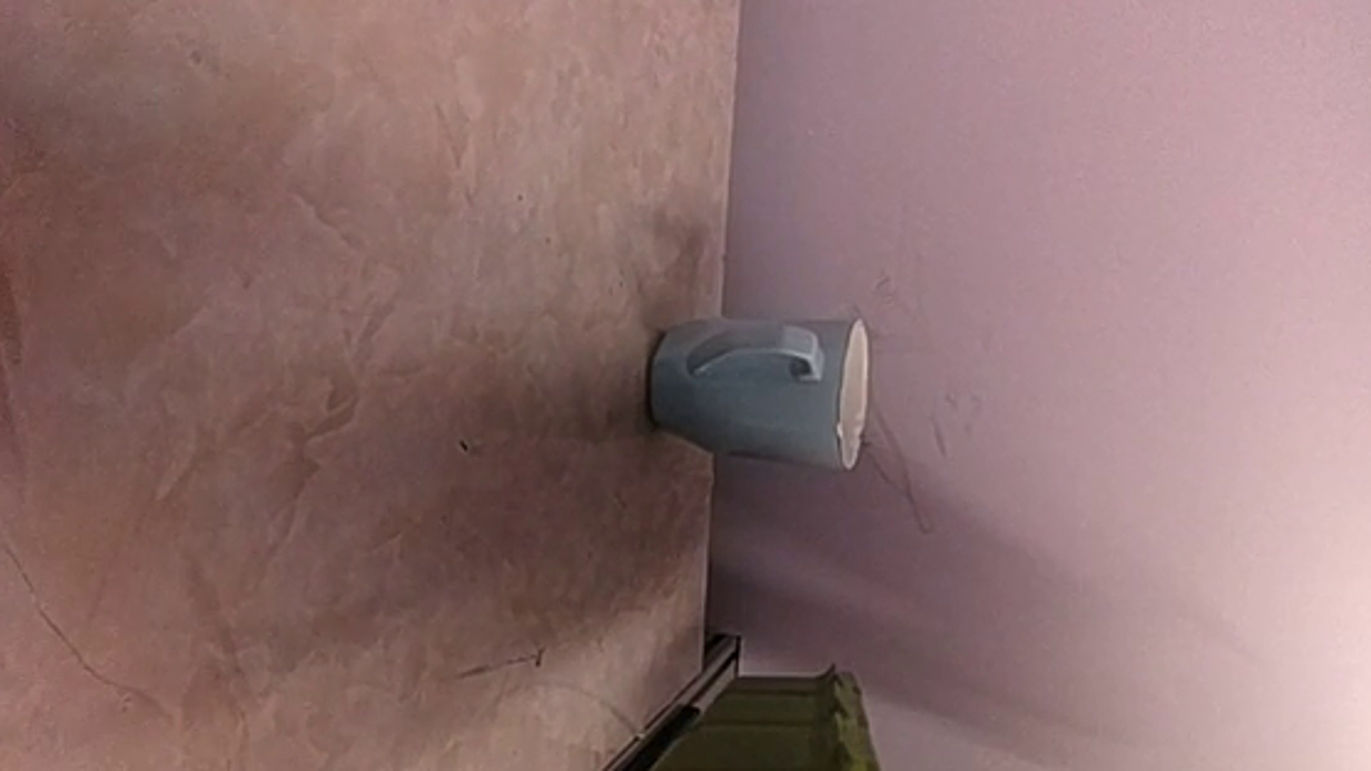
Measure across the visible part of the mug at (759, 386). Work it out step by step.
Actual size ≈ 7.1 cm
Opposite edges: (759, 322), (759, 455)
Size in the image = 455 - 322 = 133 px
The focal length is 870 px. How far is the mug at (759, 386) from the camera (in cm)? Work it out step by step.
Depth = focal length × actual size / size in the image = 870 × 7.1 / 133 = 46.4 cm
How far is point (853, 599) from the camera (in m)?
0.674
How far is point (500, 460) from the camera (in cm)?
34.4
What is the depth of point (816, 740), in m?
0.086
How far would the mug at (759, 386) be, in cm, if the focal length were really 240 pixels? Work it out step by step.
Depth = focal length × actual size / size in the image = 240 × 7.1 / 133 = 12.8 cm
